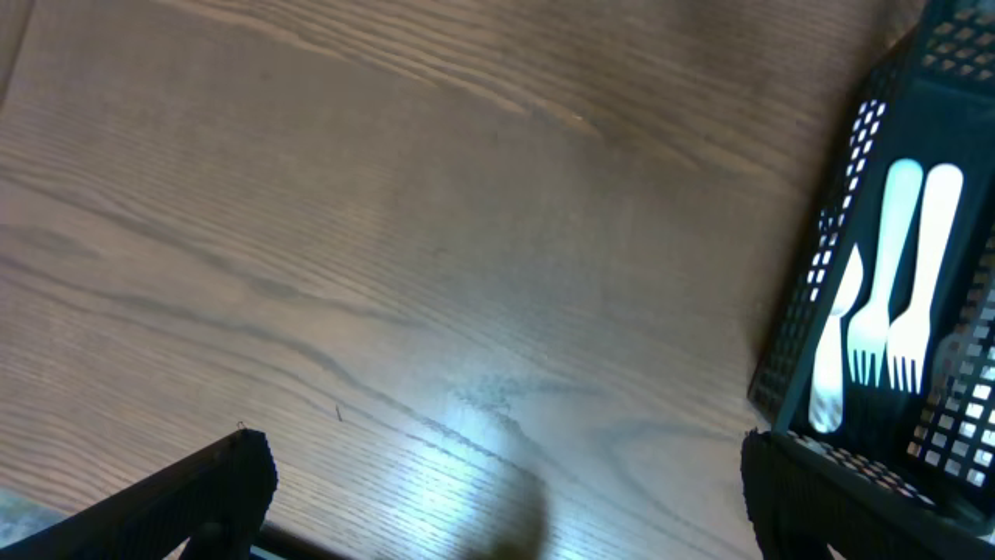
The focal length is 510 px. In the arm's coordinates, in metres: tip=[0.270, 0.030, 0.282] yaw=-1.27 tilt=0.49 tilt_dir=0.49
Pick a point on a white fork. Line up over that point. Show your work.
White fork: at (944, 179)
Where the gripper would land: (537, 335)
Offset right in the picture ≈ 0.283 m
Offset up in the picture ≈ 0.116 m
Picture right, in the arm's axes = (cos(yaw), sin(yaw)) = (cos(-1.27), sin(-1.27)) = (0.296, -0.955)
Picture up, in the arm's axes = (-sin(yaw), cos(yaw)) = (0.955, 0.296)
Move = offset right × picture right + offset up × picture up = 0.283 × (0.296, -0.955) + 0.116 × (0.955, 0.296) = (0.195, -0.236) m
Target = tip + move = (0.270, 0.030) + (0.195, -0.236) = (0.465, -0.206) m
Distance to move = √(0.195² + (-0.236)²) = 0.306 m
Lined up already (within 0.02 m)? 0.306 ≥ 0.02, so no
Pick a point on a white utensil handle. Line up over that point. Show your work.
White utensil handle: at (904, 184)
Where the gripper would land: (537, 335)
Offset right in the picture ≈ 0.256 m
Offset up in the picture ≈ 0.113 m
Picture right, in the arm's axes = (cos(yaw), sin(yaw)) = (cos(-1.27), sin(-1.27)) = (0.296, -0.955)
Picture up, in the arm's axes = (-sin(yaw), cos(yaw)) = (0.955, 0.296)
Move = offset right × picture right + offset up × picture up = 0.256 × (0.296, -0.955) + 0.113 × (0.955, 0.296) = (0.184, -0.211) m
Target = tip + move = (0.270, 0.030) + (0.184, -0.211) = (0.454, -0.181) m
Distance to move = √(0.184² + (-0.211)²) = 0.280 m
Lined up already (within 0.02 m)? 0.280 ≥ 0.02, so no
